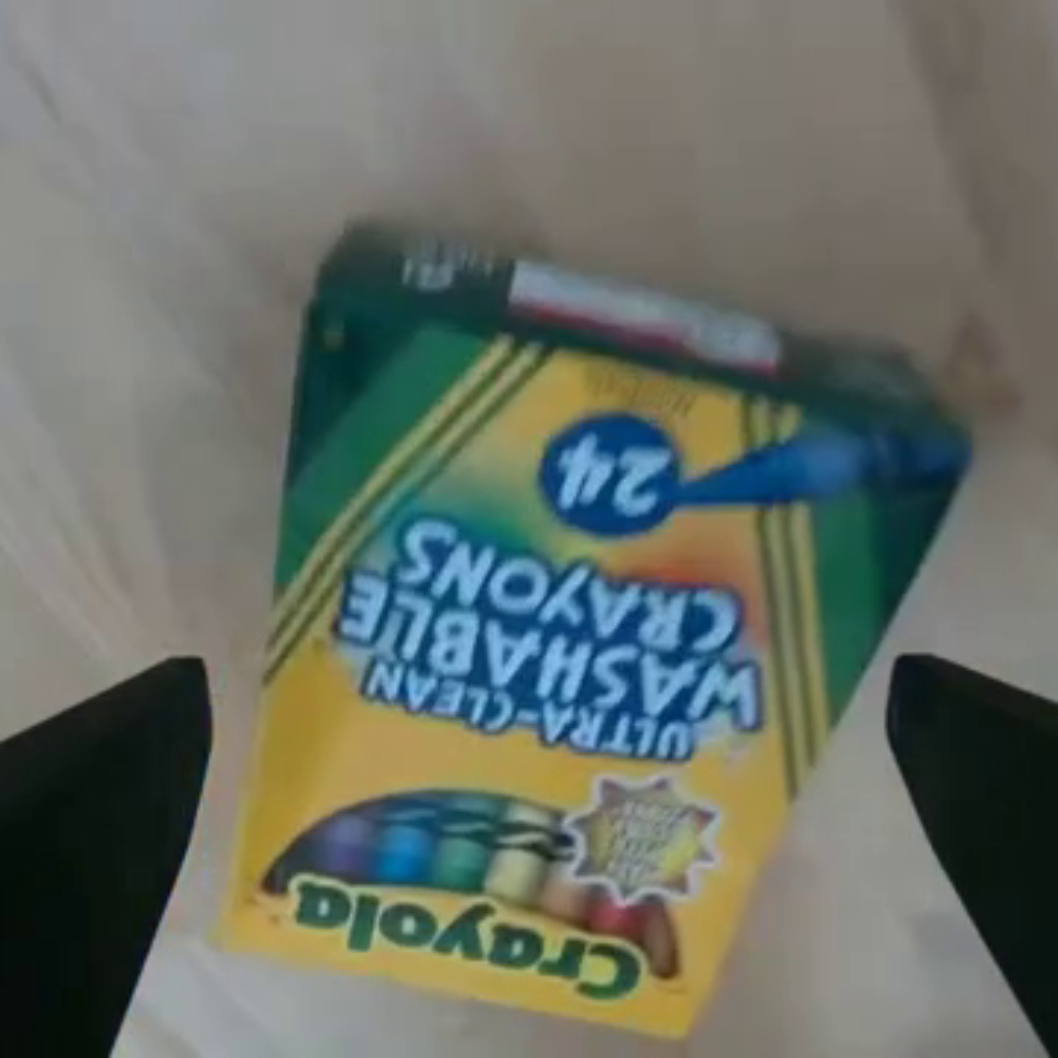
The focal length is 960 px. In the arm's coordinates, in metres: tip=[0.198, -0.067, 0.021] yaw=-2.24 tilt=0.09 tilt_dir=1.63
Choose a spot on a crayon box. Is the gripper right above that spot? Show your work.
Crayon box: pixel (595, 615)
Where the gripper would land: (556, 666)
Gap right in the image ≈ 0.004 m
Gap up in the image ≈ 0.007 m
Image right, in the arm's axes = (cos(yaw), sin(yaw)) = (cos(-2.24), sin(-2.24)) = (-0.620, -0.784)
Image up, in the arm's axes = (-sin(yaw), cos(yaw)) = (0.784, -0.620)
Move = gap right × image right + gap up × image up = 0.004 × (-0.620, -0.784) + 0.007 × (0.784, -0.620) = (0.003, -0.007) m
Goal = tip + move = (0.198, -0.067) + (0.003, -0.007) = (0.201, -0.074) m
Distance to move = √(0.003² + (-0.007)²) = 0.008 m
Lined up (within 0.02 m)? 0.008 < 0.02, so yes
